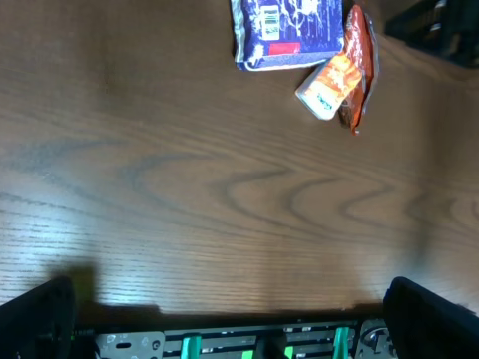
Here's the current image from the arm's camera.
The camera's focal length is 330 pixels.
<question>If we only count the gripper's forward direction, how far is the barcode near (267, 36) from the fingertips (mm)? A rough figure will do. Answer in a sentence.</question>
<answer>The along-axis distance from the fingertips to the barcode near (267, 36) works out to 300 mm.</answer>
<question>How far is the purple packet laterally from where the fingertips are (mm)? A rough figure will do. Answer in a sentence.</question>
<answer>The side offset from the fingertips to the purple packet works out to 66 mm to the right.</answer>
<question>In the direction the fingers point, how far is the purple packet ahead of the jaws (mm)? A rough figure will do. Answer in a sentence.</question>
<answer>To be level with the purple packet, the gripper must still advance 312 mm.</answer>
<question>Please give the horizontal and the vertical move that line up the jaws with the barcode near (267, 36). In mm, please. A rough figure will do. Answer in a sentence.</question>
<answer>Along its own axes, the gripper should go toward the barcode near (267, 36) by 42 mm to the right and 59 mm up.</answer>
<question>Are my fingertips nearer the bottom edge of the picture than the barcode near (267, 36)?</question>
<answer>Yes.</answer>
